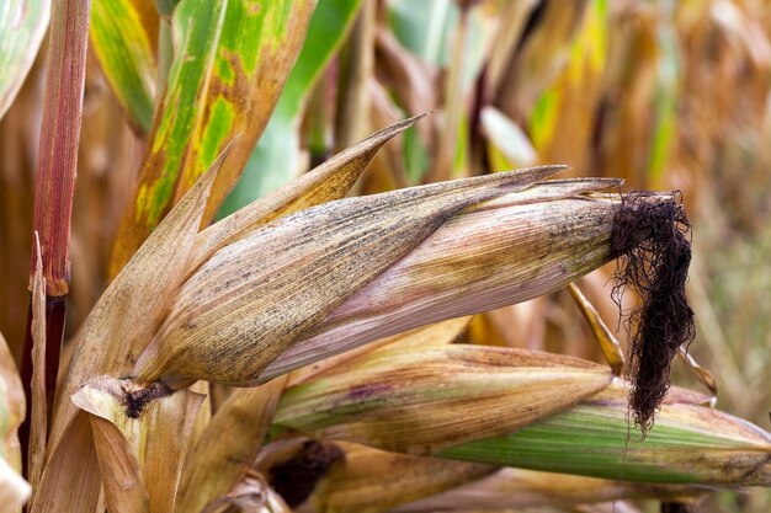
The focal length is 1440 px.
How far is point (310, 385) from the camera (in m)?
0.757
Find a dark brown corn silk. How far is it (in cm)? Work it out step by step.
Position in the image: (655, 289)
Edges: (645, 432), (653, 193)
Apparent size = sqrt((653 - 645)^2 + (432 - 193)^2) = 239 px
Physical size ≈ 10.5 cm
Distance from the camera = focal length * physical size / apparent size = 1440 * 10.5 / 239 = 63.3 cm
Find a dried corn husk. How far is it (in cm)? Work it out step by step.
Position in the image: (301, 277)
Edges: (134, 369), (559, 166)
Apparent size = sqrt((559 - 134)^2 + (369 - 166)^2) = 471 px
Physical size ≈ 20.3 cm
Distance from the camera = focal length * physical size / apparent size = 1440 * 20.3 / 471 = 62.1 cm
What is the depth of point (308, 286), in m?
0.617
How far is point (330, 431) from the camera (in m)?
0.756
